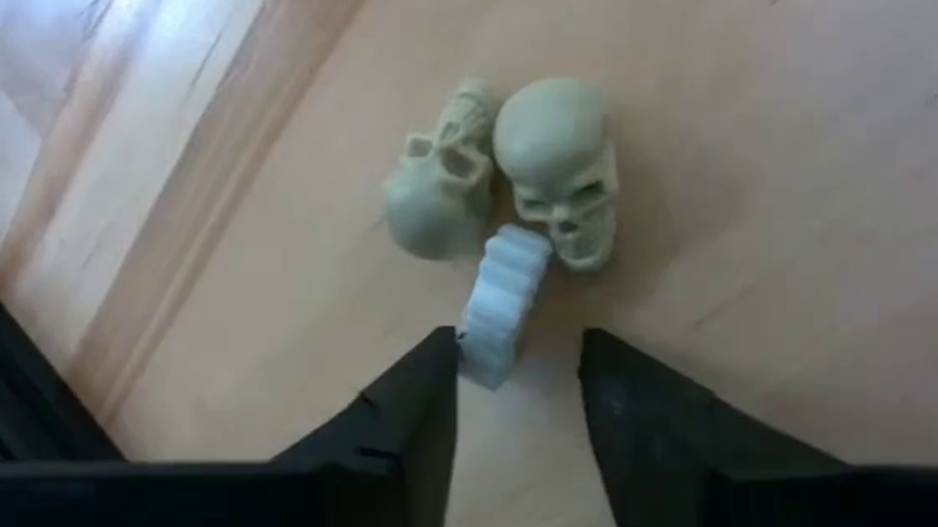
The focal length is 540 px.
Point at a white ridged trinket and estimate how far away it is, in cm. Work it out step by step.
Pixel: (501, 306)
Edge pixels: (472, 382), (525, 229)
Span in the image = √((525 − 472)² + (382 − 229)²) = 162 px
Physical span ≈ 3.2 cm
Distance = focal length × physical span / span in the image = 540 × 3.2 / 162 = 10.7 cm
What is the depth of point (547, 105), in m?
0.090
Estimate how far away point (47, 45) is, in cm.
15.3
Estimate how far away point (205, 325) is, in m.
0.151
